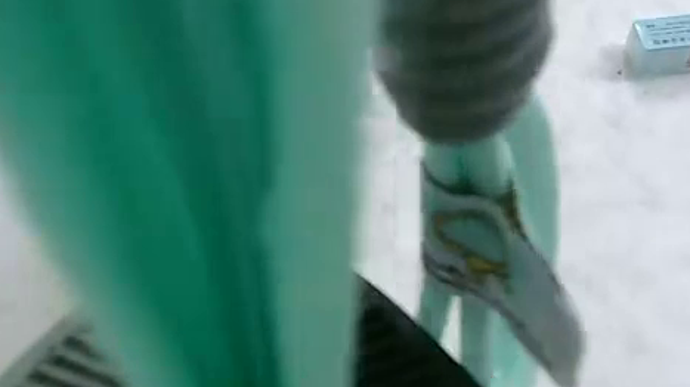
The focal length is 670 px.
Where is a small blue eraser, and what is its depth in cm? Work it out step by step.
Location: (687, 39)
Edge pixels: (683, 15), (689, 71)
Size in the image = √((689 − 683)² + (71 − 15)²) = 56 px
Real size ≈ 2.1 cm
Depth = focal length × real size ÷ size in the image = 670 × 2.1 ÷ 56 = 25.1 cm
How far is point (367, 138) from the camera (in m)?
0.266
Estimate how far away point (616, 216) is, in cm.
22.7
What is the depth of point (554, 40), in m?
0.273
